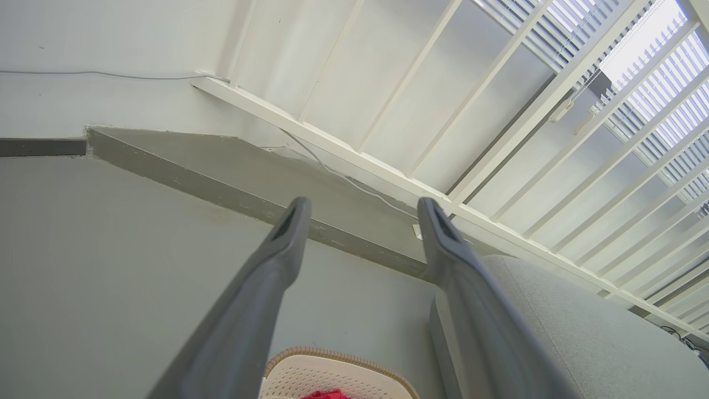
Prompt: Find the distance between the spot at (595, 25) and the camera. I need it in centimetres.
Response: 69.3 cm

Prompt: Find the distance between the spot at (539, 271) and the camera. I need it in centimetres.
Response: 61.7 cm

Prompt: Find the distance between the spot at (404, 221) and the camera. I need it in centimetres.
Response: 101.4 cm

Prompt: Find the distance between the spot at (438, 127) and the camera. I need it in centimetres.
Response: 102.4 cm

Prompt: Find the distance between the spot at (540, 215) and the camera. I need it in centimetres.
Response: 106.4 cm

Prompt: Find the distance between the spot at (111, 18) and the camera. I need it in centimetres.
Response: 46.2 cm

